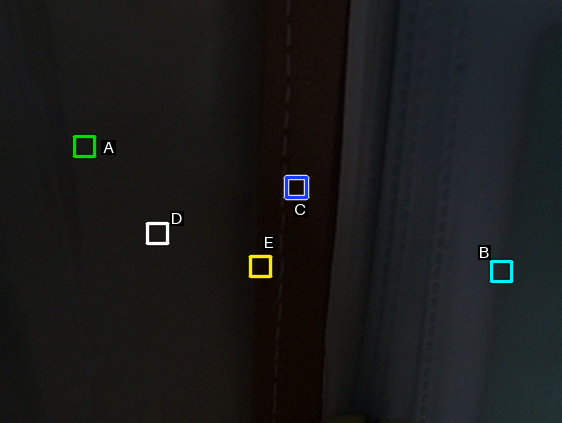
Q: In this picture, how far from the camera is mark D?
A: 8.0 centimeters
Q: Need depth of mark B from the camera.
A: 8.4 centimeters
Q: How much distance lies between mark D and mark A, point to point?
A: 1.3 centimeters
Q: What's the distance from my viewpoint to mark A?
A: 7.5 centimeters
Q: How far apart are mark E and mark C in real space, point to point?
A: 1.1 centimeters
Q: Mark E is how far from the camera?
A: 8.3 centimeters
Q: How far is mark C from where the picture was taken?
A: 8.0 centimeters
